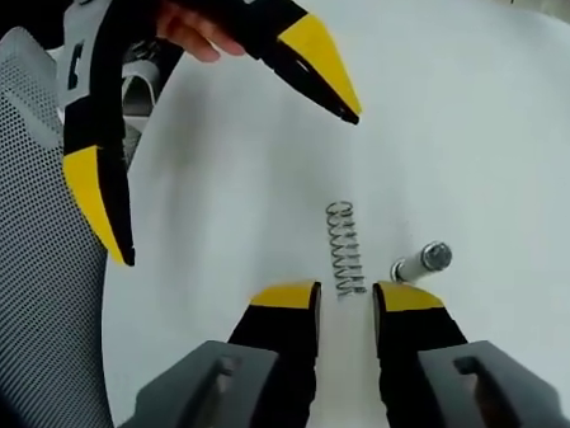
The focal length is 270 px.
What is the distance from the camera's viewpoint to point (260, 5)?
3.39 inches

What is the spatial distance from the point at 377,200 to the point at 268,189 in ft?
0.222

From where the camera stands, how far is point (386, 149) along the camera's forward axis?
6.52 inches

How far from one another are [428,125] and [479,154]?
44 millimetres

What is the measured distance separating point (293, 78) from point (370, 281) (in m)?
0.108

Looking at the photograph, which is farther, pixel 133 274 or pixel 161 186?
pixel 161 186

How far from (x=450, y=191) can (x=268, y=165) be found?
0.120 metres

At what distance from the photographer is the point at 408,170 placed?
0.157 metres

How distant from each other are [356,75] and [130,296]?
24.3 centimetres

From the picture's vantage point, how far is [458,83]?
0.178 m

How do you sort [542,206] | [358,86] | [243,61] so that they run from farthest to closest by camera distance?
[243,61], [358,86], [542,206]

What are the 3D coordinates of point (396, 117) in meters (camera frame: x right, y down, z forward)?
(0.080, -0.070, 0.174)

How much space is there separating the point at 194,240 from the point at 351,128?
129 millimetres

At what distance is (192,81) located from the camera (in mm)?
231

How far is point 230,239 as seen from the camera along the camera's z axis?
161 mm

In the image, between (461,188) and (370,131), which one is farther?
(370,131)

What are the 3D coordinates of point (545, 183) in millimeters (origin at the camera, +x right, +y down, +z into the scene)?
(194, -15, 131)

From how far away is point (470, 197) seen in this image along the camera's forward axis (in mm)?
142

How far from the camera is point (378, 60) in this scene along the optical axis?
20.1 centimetres

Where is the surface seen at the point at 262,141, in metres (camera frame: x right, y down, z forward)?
(-0.017, -0.050, 0.185)

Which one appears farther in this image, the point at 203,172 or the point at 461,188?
the point at 203,172

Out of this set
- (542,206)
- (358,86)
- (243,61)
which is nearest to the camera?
(542,206)

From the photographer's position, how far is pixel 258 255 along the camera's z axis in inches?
6.05
